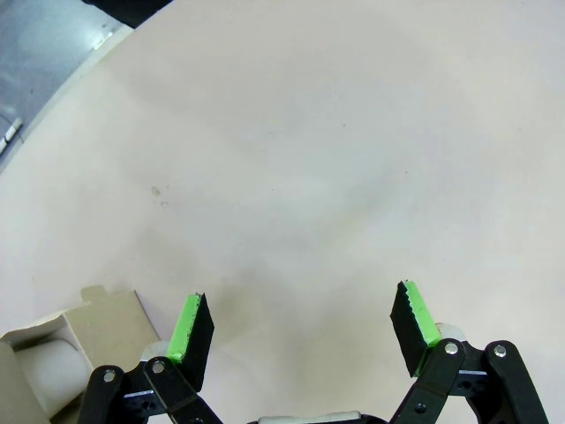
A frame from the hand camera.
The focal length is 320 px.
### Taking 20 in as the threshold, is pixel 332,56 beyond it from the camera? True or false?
false

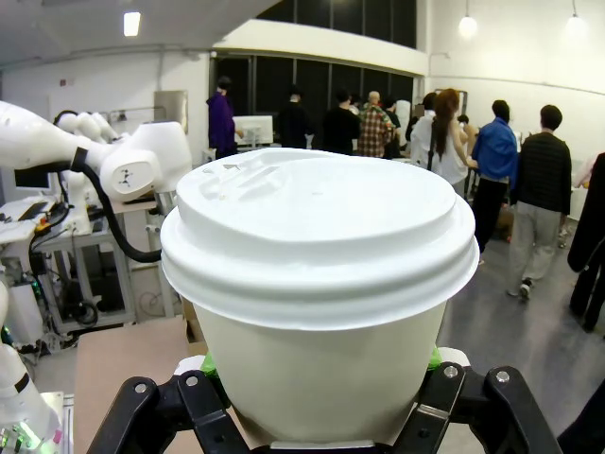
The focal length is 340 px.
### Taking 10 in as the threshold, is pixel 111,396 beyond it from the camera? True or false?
true

